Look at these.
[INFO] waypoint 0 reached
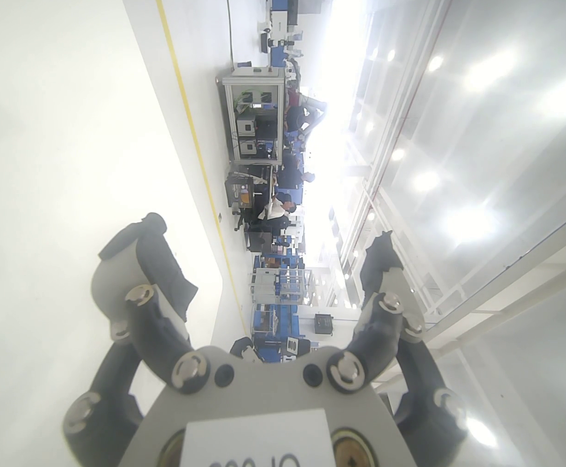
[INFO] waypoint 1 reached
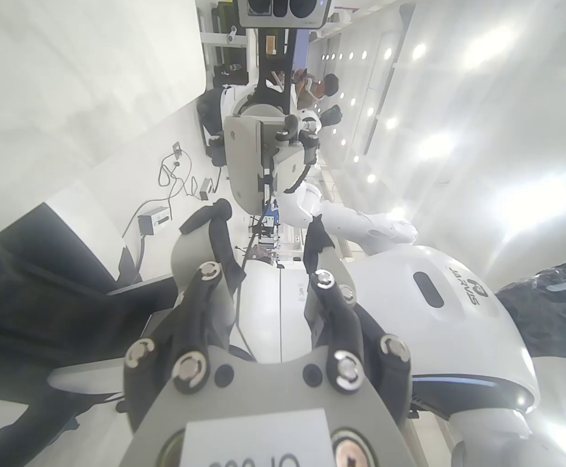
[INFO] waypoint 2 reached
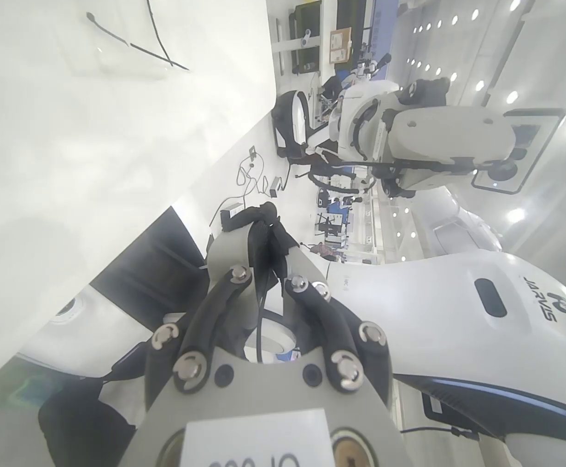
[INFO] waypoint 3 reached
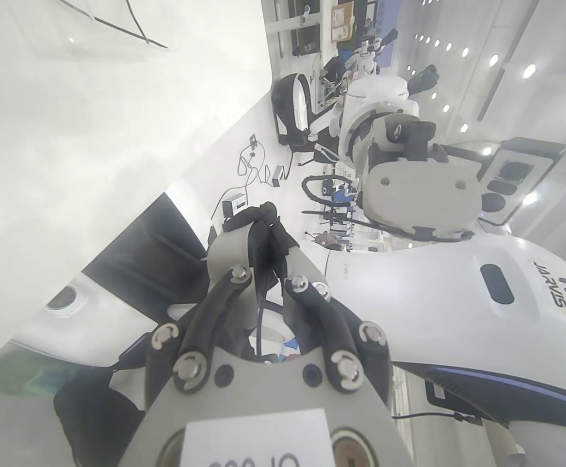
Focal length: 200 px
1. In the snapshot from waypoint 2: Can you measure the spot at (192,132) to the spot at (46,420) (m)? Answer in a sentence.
A straight line from the spot at (192,132) to the spot at (46,420) would be 0.91 m long.
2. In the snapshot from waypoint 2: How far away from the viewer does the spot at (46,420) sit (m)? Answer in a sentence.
The spot at (46,420) appears at a camera distance of 0.56 m.
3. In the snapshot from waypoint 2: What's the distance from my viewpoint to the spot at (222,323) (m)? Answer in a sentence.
The spot at (222,323) appears at a camera distance of 0.08 m.
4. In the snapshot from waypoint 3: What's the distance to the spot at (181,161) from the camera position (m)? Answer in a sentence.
As far as I can tell, the spot at (181,161) is 0.31 m from the camera.
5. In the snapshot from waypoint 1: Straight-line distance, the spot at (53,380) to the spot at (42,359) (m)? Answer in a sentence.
The estimated distance from the spot at (42,359) to the spot at (53,380) is 0.06 m.
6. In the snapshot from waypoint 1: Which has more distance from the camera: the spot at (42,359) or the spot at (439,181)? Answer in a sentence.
Of the spot at (439,181) and the spot at (42,359), the camera is farther from the spot at (439,181).
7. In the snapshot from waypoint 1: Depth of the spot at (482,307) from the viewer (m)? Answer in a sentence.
Along the camera's viewing axis, the spot at (482,307) is 0.35 m out.
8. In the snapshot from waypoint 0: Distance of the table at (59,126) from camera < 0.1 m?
no
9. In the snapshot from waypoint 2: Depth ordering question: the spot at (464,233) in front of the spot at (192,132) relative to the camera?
no
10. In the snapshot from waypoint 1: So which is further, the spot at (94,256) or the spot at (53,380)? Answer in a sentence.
Out of the spot at (94,256) and the spot at (53,380), the one further from the camera is the spot at (94,256).
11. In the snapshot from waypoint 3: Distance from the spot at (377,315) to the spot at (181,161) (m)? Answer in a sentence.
The spot at (181,161) and the spot at (377,315) are 0.41 m apart.
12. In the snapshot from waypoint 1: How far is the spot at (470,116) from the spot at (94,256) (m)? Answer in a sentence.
Taking depth into account, the spot at (470,116) and the spot at (94,256) are 5.28 m apart.
